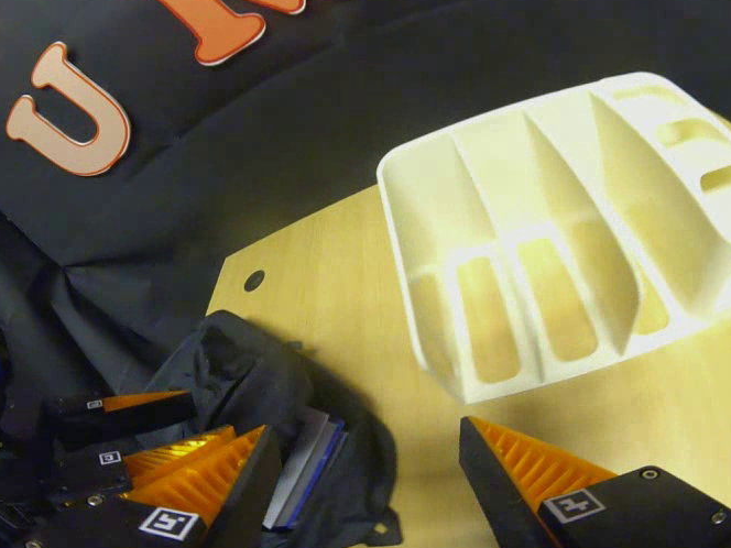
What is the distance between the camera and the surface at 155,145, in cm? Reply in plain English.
From where the picture was taken, the surface at 155,145 is about 49.8 cm away.
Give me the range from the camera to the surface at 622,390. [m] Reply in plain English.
Seen from the camera, the surface at 622,390 lies at a depth of 0.240 m.
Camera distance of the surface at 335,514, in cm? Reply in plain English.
Relative to the camera, the surface at 335,514 sits at a depth of 27.2 cm.
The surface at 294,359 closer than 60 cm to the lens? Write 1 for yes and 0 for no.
1
